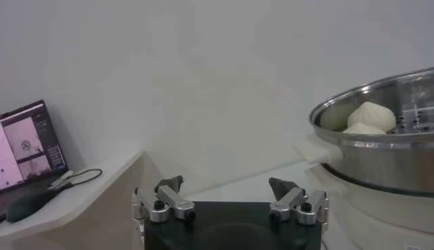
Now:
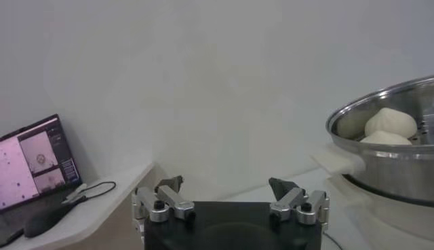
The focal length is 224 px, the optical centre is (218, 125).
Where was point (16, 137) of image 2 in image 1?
[0, 122]
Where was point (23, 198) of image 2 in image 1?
[7, 184]
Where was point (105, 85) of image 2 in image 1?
[93, 71]
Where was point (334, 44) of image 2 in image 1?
[323, 38]
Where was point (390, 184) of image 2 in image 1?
[364, 173]
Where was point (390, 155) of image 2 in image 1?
[367, 145]
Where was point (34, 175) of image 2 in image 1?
[18, 161]
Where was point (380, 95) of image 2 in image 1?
[362, 90]
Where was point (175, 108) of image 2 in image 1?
[164, 97]
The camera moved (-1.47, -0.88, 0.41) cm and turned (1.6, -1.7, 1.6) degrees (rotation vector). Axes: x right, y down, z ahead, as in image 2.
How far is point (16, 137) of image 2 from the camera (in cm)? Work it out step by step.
Same point in image 1: (0, 122)
Lens distortion: small
Corrected for the turn = (0, 122) rotated by (-1.6, 1.7, -1.6) degrees = (13, 134)
Parallax in x = 13 - 16 = -3 px, too small to triangulate
Estimated depth: about 73.3 cm
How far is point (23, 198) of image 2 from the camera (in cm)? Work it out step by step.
Same point in image 1: (7, 184)
Lens distortion: small
Corrected for the turn = (7, 184) rotated by (-1.6, 1.7, -1.6) degrees = (19, 195)
Parallax in x = 19 - 23 = -4 px, too small to triangulate
Estimated depth: about 75.6 cm
